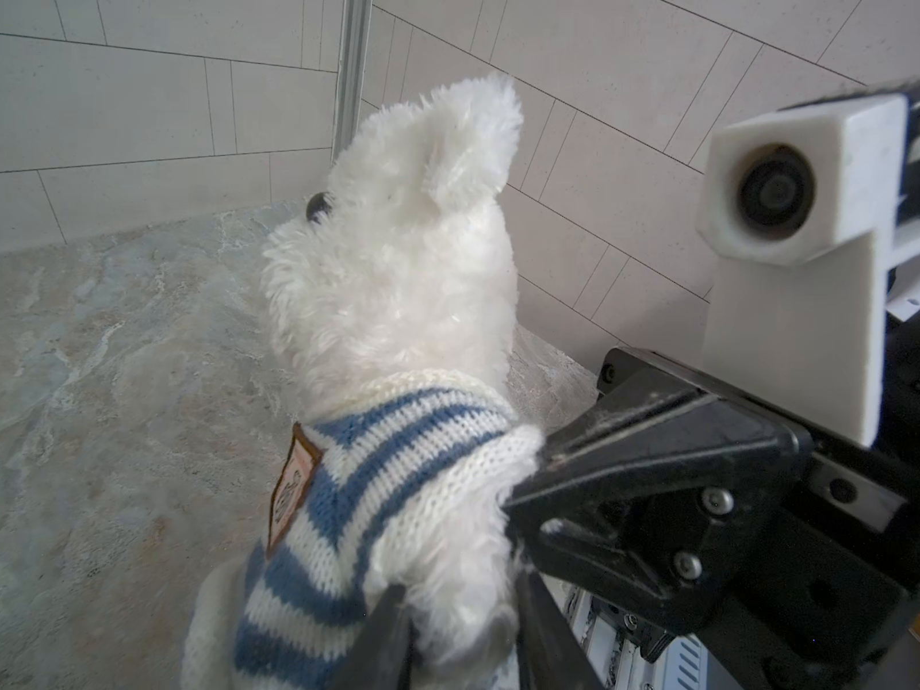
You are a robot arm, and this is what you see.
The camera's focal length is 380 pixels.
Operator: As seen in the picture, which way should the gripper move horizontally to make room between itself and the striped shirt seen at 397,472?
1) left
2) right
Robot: 2
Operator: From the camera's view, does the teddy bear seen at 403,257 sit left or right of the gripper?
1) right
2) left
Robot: 2
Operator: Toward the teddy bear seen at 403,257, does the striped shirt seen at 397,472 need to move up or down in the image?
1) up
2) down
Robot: 1
